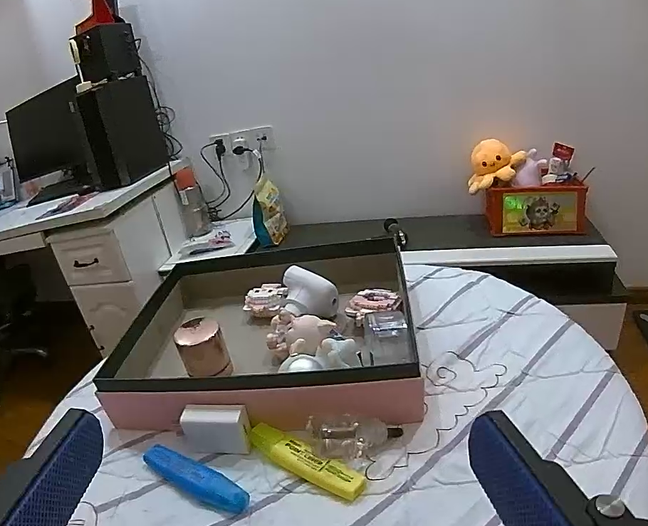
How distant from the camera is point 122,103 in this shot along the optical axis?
132.0cm

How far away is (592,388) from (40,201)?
1944 mm

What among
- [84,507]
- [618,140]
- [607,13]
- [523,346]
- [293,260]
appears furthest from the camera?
[618,140]

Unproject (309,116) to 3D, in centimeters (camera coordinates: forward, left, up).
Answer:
(147.2, 4.4, 51.0)

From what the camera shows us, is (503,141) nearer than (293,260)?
No

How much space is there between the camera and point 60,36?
1.476 meters

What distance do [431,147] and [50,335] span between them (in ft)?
6.653

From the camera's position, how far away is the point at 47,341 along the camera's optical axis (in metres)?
1.915

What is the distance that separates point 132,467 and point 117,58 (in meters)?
1.418

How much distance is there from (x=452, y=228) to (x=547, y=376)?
1.113m

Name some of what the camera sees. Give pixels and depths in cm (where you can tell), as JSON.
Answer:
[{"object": "yellow highlighter", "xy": [307, 461], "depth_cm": 29.0}, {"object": "red toy box", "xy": [537, 208], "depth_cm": 122.9}, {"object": "blue highlighter", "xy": [195, 477], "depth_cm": 28.3}, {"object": "rose-gold jar", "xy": [204, 347], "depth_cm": 37.7}, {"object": "clear bottle", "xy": [352, 436]}, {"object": "white charger", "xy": [215, 429], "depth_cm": 31.0}]

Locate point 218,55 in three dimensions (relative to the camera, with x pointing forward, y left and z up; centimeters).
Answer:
(142.8, 36.1, 75.2)

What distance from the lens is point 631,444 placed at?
0.247 m

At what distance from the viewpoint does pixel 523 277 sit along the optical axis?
1.176 metres

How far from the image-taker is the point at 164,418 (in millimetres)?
340

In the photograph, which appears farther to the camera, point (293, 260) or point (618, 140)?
point (618, 140)

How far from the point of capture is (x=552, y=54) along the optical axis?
3.918ft

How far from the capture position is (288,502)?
269 millimetres
